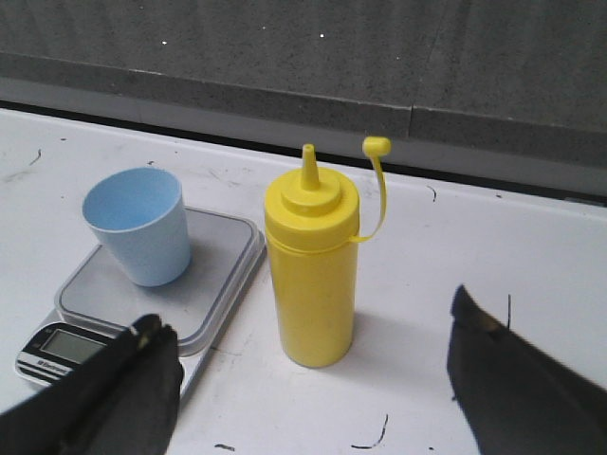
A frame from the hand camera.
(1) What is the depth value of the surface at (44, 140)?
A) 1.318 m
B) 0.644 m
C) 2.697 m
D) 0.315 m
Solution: B) 0.644 m
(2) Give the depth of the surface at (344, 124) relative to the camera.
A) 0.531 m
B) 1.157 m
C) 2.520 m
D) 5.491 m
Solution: A) 0.531 m
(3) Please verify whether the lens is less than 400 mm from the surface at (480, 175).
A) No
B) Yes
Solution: A) No
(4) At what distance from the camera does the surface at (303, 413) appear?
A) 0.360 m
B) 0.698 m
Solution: A) 0.360 m
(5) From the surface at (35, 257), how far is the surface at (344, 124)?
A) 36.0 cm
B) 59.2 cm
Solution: A) 36.0 cm
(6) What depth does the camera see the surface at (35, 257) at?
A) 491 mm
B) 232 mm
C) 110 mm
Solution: A) 491 mm
